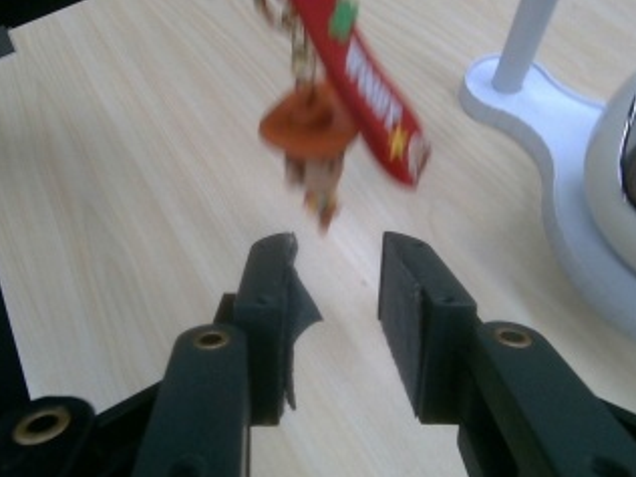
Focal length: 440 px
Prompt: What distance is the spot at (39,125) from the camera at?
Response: Approximately 0.330 meters.

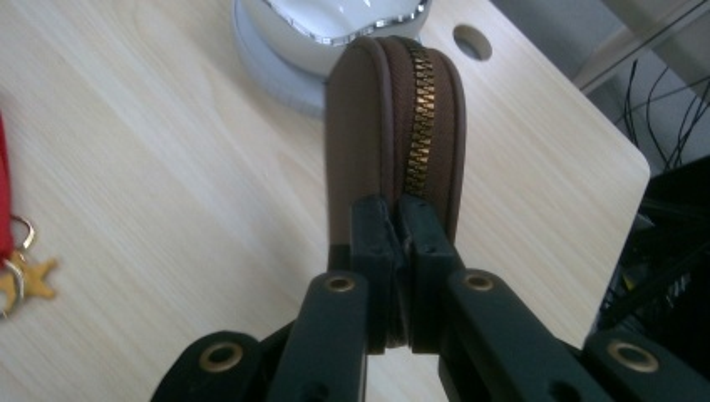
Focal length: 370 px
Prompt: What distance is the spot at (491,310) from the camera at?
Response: Approximately 0.062 meters.

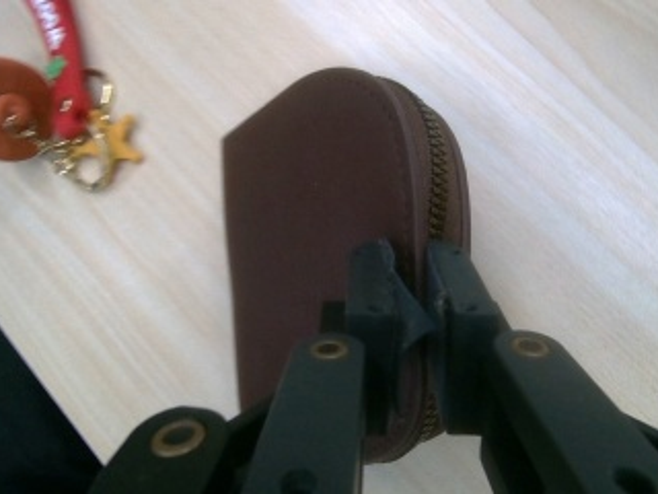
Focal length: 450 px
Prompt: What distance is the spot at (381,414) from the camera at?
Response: Approximately 0.077 meters.

